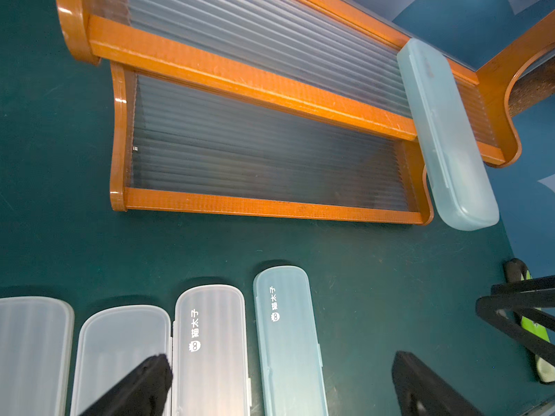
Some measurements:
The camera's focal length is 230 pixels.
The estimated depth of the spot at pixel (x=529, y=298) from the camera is 0.161 meters.
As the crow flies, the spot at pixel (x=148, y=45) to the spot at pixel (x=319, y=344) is 0.311 meters.
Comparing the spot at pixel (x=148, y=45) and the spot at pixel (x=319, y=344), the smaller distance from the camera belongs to the spot at pixel (x=148, y=45).
